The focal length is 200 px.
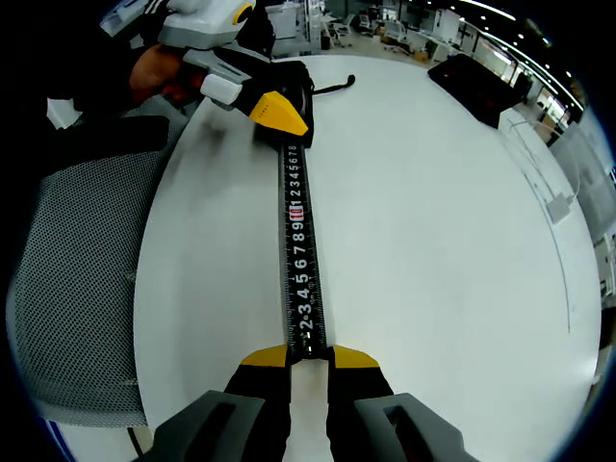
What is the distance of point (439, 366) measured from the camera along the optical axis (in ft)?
0.37

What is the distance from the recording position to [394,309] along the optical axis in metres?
0.13

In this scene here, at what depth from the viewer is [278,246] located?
0.15 metres

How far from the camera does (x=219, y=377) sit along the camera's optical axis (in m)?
0.12

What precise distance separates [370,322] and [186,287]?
0.477 feet

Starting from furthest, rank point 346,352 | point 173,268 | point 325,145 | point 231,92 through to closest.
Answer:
point 325,145 > point 173,268 > point 231,92 > point 346,352

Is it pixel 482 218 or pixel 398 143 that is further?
pixel 398 143

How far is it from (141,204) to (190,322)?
17.1cm

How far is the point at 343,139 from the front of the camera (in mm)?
199

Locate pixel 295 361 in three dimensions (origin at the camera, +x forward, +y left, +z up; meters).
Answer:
(0.101, 0.008, -0.065)

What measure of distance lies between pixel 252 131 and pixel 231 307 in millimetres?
199

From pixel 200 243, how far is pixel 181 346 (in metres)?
0.09

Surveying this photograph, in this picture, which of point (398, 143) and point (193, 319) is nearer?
point (193, 319)

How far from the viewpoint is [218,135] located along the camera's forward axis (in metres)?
0.22

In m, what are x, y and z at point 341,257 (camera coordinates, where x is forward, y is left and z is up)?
(0.149, -0.023, -0.009)

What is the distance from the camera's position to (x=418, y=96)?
25.1cm

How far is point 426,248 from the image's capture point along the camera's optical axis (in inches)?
5.86
